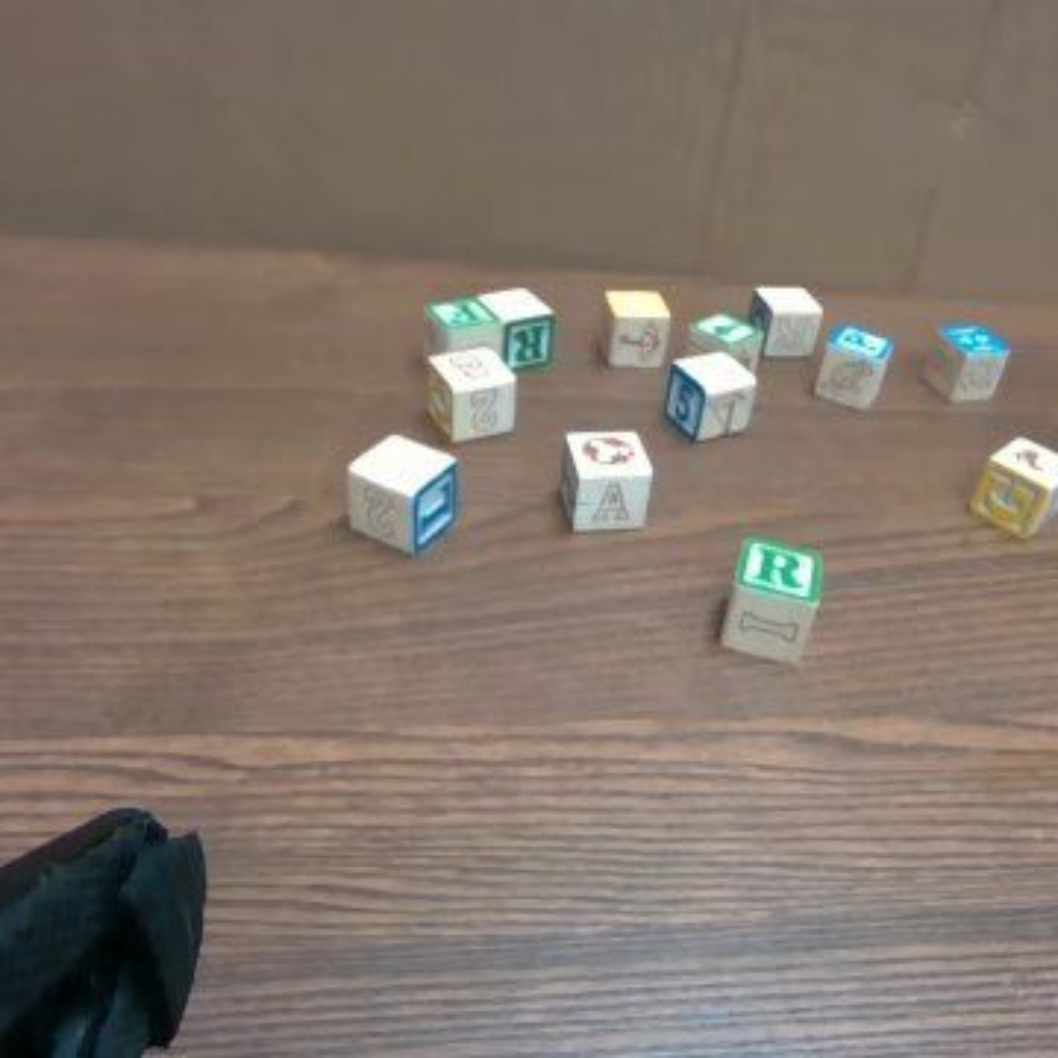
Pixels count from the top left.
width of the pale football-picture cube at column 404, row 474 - 4 cm
